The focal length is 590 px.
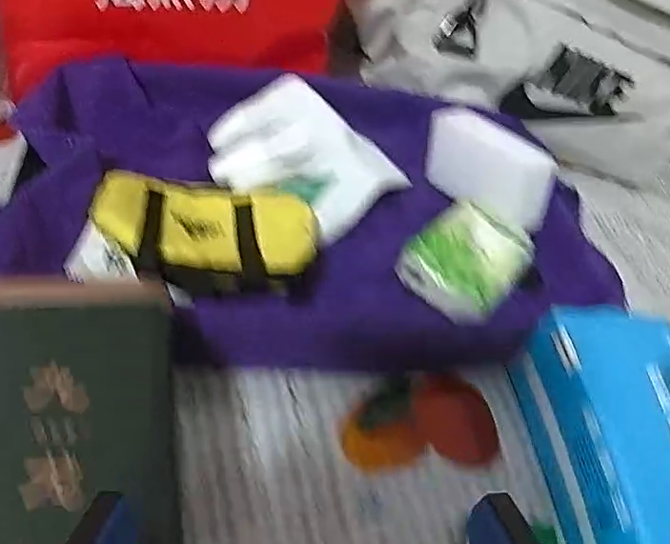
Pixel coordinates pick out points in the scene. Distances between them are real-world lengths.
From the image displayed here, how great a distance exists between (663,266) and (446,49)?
24.1 cm

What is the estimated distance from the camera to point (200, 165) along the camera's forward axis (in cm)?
34.8

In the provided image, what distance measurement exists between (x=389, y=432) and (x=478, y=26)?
0.305 metres

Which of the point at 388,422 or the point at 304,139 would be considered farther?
the point at 304,139

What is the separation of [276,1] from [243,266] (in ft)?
0.652

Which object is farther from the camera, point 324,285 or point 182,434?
point 324,285

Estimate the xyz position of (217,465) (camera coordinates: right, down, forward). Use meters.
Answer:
(-0.049, 0.081, 0.232)

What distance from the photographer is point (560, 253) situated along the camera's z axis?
1.164 feet

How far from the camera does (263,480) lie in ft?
0.765

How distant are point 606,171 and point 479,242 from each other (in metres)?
0.232

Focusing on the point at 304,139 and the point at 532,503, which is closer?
the point at 532,503

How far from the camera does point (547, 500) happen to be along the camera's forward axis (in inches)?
10.22

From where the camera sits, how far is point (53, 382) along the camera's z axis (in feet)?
0.565

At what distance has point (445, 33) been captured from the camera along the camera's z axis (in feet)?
1.328

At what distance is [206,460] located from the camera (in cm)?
23.3

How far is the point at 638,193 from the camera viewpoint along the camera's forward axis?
49.6cm

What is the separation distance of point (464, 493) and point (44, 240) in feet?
0.770

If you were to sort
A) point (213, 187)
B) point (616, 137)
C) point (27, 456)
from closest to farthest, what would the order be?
point (27, 456)
point (213, 187)
point (616, 137)

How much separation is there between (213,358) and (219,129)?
151 millimetres

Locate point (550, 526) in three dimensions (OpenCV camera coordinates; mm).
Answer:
(106, 119, 250)

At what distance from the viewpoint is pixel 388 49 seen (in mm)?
435

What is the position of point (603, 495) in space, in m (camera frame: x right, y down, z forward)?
(0.118, 0.093, 0.221)

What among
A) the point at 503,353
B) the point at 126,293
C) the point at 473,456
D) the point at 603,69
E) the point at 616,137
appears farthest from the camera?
the point at 616,137
